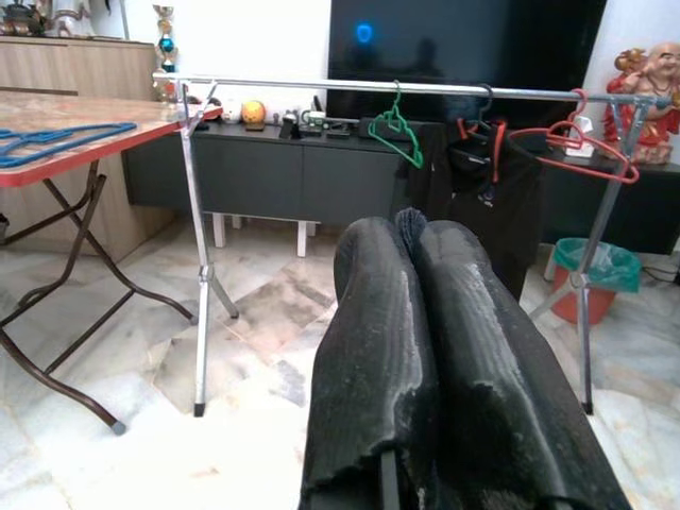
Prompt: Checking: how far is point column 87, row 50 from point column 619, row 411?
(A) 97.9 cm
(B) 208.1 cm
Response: (B)

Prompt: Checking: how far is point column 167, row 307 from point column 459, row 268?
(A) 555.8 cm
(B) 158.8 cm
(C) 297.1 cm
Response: (B)

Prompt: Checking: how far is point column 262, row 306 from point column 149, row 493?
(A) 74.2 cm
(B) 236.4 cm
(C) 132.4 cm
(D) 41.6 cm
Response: (A)

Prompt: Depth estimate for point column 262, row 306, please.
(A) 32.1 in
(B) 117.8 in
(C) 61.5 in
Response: (C)

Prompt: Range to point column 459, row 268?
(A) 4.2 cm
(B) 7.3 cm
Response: (B)

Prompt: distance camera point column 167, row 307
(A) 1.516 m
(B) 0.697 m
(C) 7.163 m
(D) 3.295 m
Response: (A)

